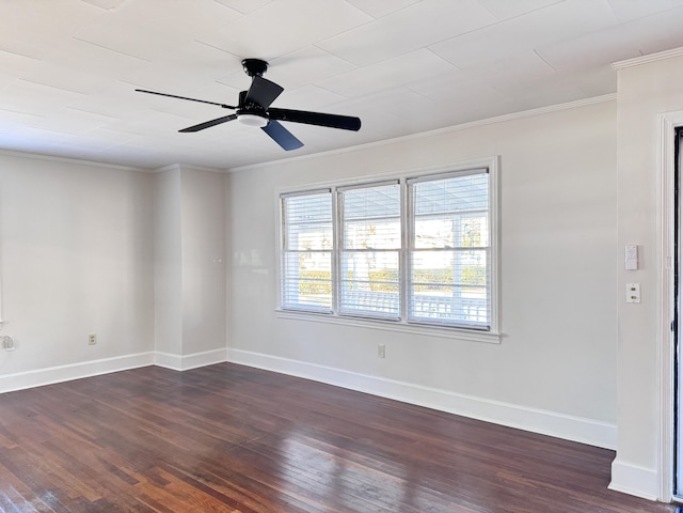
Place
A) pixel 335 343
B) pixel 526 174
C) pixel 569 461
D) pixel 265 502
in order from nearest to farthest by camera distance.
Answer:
pixel 265 502, pixel 569 461, pixel 526 174, pixel 335 343

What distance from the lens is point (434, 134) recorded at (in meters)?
4.21

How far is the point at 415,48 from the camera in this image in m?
2.52

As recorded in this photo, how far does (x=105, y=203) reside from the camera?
5.66 meters

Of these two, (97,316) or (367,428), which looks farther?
(97,316)

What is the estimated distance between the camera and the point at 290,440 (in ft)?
11.5

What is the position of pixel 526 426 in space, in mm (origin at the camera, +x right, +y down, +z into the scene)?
(1452, 1335, 3682)

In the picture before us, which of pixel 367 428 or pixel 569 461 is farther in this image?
pixel 367 428

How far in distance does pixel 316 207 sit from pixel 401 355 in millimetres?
1875

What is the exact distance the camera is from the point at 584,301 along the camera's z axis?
3.45 m

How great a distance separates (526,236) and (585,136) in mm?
839

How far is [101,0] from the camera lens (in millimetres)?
1994

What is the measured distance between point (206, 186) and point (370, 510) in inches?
177

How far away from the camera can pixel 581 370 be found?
346 cm

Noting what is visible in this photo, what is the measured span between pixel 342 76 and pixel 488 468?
2655 millimetres

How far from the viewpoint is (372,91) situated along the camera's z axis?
318 centimetres

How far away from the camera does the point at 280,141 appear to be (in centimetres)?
310

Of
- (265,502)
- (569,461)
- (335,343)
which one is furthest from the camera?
(335,343)

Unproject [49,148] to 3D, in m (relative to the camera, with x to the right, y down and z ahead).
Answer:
(-2.95, -1.10, 4.75)

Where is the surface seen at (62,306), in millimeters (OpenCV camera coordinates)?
(-3151, 560, 5301)

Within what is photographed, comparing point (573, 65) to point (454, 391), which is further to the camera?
point (454, 391)

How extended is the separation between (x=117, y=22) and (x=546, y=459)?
141 inches

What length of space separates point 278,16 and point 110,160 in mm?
4059
